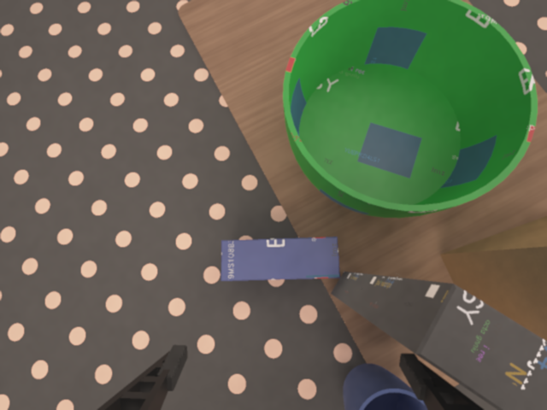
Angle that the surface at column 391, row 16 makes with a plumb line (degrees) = 3°
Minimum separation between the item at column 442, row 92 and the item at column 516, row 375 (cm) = 4.4 centimetres
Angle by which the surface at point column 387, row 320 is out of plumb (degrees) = 0°
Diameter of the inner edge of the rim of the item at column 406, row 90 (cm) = 16.5 centimetres
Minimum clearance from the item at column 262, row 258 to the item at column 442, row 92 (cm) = 2.4 centimetres
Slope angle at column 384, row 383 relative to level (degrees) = 89°
